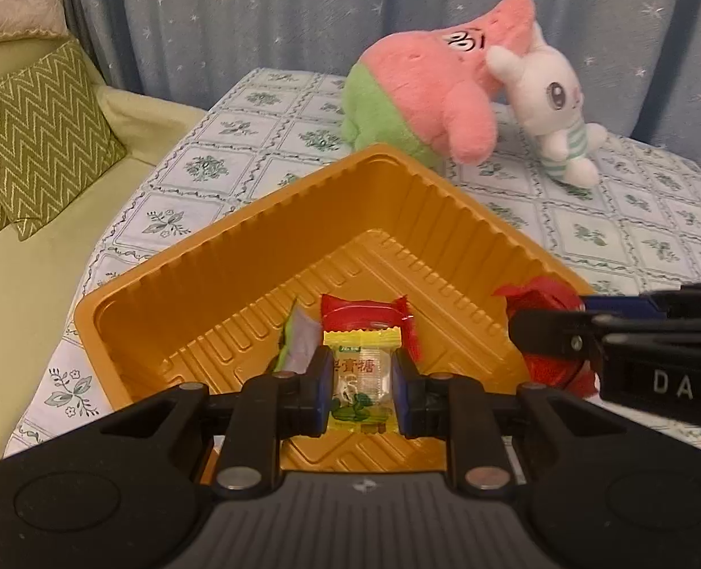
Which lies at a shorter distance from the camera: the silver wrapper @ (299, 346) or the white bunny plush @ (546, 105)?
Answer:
Comparing the silver wrapper @ (299, 346) with the white bunny plush @ (546, 105), the nearer to the camera is the silver wrapper.
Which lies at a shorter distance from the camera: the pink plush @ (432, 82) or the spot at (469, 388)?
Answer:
Comparing the pink plush @ (432, 82) with the spot at (469, 388), the nearer to the camera is the spot at (469, 388).
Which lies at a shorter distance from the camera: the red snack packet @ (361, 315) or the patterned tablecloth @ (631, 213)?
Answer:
Comparing the red snack packet @ (361, 315) with the patterned tablecloth @ (631, 213), the nearer to the camera is the red snack packet.
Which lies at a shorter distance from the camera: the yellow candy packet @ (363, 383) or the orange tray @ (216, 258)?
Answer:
Comparing the yellow candy packet @ (363, 383) with the orange tray @ (216, 258), the nearer to the camera is the yellow candy packet.
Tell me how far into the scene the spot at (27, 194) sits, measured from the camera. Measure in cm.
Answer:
In camera coordinates, the spot at (27, 194) has a depth of 74.9 cm.
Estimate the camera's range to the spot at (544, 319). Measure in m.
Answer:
The spot at (544, 319) sits 0.157 m from the camera.
